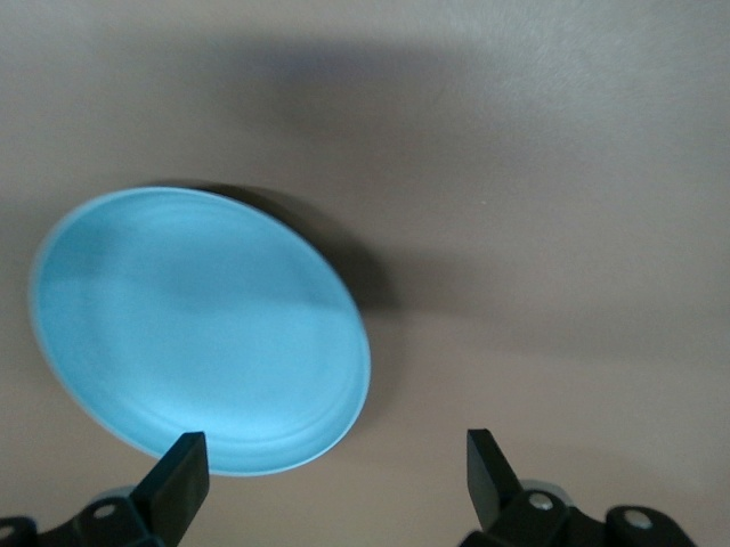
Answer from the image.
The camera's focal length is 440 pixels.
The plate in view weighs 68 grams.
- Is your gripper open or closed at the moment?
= My gripper is open.
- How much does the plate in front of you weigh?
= The plate weighs 68 grams.
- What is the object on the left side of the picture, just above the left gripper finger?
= A light blue plate
- Which one is deeper in the image, the light blue plate near (x=201, y=331) or the surface at (x=288, y=482)?
= surface at (x=288, y=482)
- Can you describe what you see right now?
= I see a light blue plate on a plain beige-grey surface, with the two black fingers of my gripper at the bottom of the view.
